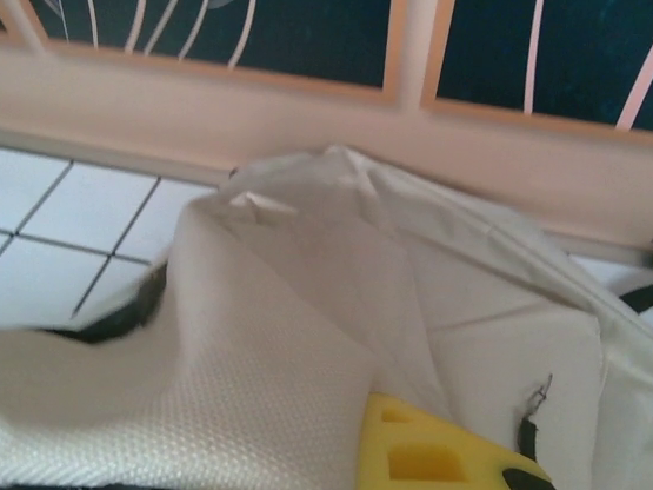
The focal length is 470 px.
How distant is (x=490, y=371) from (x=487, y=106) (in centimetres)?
20.3

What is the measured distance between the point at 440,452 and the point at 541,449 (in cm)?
27.8

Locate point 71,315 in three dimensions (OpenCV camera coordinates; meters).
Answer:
(-0.209, 0.057, 0.385)

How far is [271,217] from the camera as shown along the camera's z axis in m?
0.412

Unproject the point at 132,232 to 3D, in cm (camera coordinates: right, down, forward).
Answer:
(-18.0, -1.1, 43.5)

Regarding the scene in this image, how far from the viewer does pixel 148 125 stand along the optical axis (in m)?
0.474

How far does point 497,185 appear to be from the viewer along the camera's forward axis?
1.359 feet

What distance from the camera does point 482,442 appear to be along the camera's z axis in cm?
6.9

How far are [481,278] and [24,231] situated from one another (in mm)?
417

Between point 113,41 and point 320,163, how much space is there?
0.208 meters

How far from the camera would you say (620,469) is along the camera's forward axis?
11.25 inches

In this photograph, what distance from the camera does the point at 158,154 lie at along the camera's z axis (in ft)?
1.623

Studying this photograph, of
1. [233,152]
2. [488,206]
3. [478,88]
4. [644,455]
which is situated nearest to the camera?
[644,455]

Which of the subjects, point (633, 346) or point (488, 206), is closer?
point (633, 346)

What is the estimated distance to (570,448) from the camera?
294 mm

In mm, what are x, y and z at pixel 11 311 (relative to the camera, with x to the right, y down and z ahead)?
(-260, 55, 388)

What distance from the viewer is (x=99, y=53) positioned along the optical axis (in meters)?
0.423

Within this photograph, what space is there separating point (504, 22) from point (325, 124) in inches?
6.52

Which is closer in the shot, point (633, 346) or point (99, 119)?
point (633, 346)

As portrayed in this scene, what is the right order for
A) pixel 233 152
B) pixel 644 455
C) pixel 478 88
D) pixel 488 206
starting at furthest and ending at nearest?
1. pixel 233 152
2. pixel 488 206
3. pixel 478 88
4. pixel 644 455

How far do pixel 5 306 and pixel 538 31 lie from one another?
0.462 metres

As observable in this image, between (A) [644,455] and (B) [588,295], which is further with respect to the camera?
(B) [588,295]

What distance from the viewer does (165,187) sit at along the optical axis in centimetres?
46.8
